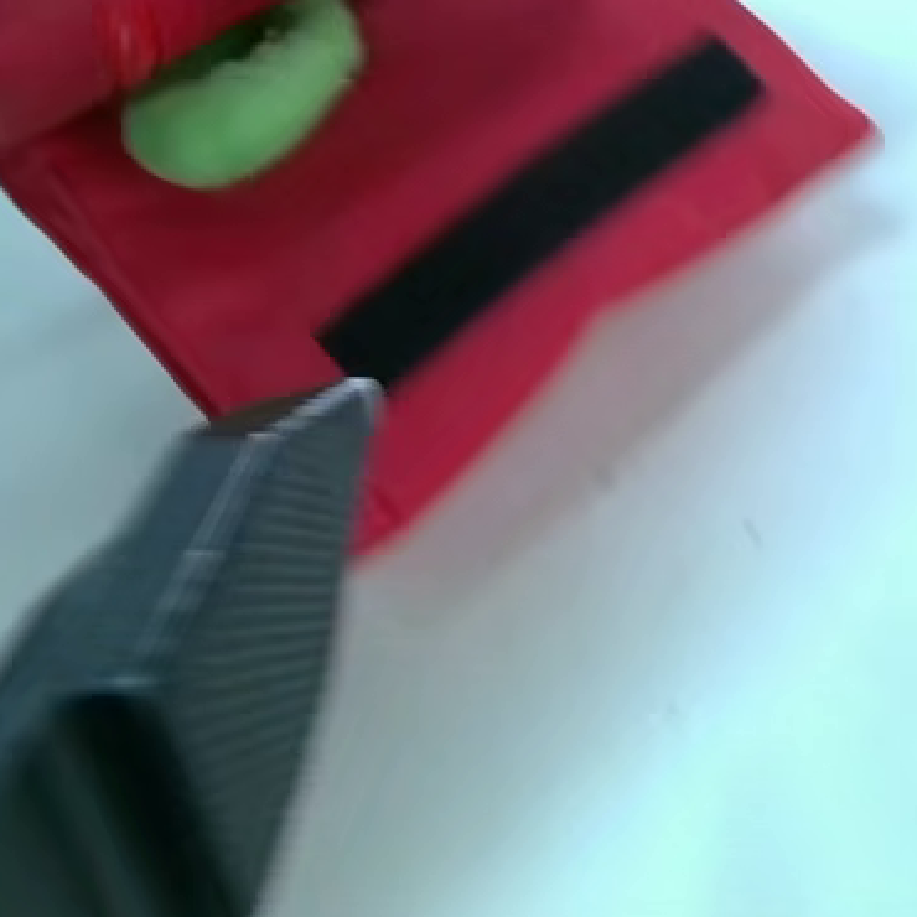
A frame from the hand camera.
- the black strip - width (cm): 2.1
- depth to the black strip (cm): 22.0
